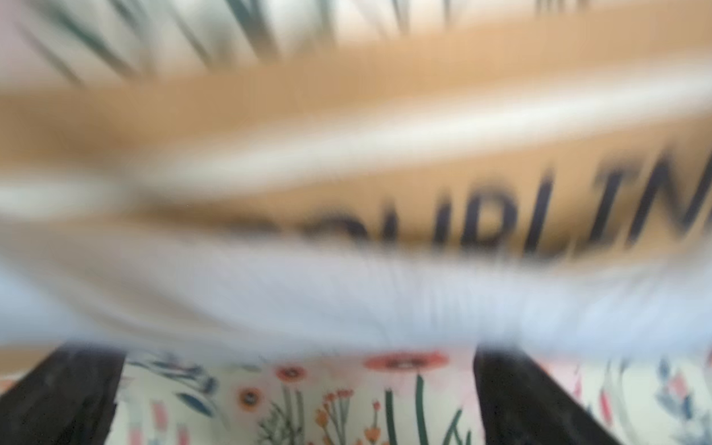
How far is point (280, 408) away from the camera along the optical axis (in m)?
0.149

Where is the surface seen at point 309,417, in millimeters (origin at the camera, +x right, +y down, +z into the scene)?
(-18, 66, 150)

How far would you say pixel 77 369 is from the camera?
7.8 cm

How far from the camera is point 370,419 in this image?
151 mm

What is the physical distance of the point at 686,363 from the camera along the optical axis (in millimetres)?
149

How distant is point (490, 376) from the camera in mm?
91

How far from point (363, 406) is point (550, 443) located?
82mm

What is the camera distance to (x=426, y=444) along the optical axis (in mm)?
153

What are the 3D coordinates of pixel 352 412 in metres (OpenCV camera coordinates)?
(-0.002, 0.063, 0.151)

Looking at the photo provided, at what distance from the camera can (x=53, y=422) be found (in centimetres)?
7.1

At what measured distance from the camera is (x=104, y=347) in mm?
86

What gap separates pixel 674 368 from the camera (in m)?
0.151

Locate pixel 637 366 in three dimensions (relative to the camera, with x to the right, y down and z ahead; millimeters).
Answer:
(86, 40, 136)
